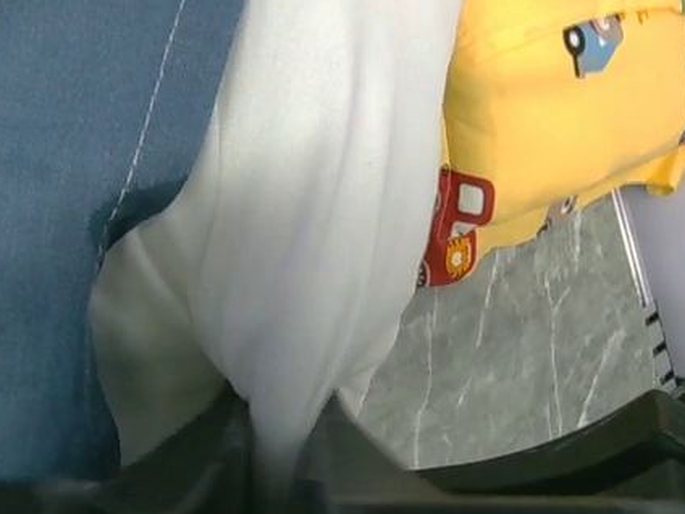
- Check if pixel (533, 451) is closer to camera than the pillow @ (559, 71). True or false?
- True
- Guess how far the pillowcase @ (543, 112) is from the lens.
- Looks like 383 mm.
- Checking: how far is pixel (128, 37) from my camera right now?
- It's 127 mm away.
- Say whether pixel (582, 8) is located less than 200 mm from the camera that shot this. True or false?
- False
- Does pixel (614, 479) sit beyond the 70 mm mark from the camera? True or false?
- True
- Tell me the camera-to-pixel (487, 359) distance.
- Maybe 455 mm.
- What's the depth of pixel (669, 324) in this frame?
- It's 614 mm away.
